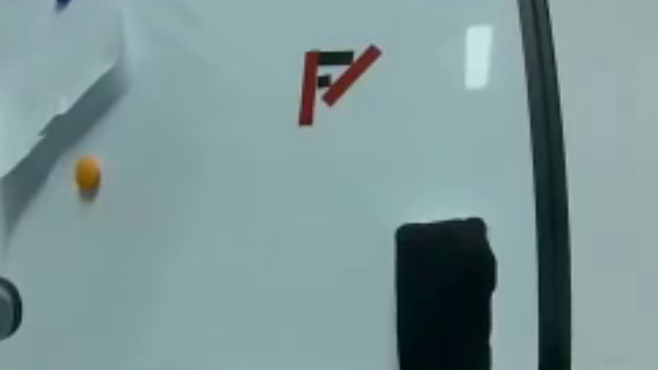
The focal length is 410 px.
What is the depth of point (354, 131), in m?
0.276
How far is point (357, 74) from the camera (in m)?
0.281
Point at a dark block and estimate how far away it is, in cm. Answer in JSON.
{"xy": [441, 314], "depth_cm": 24.7}
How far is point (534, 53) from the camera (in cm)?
25.7
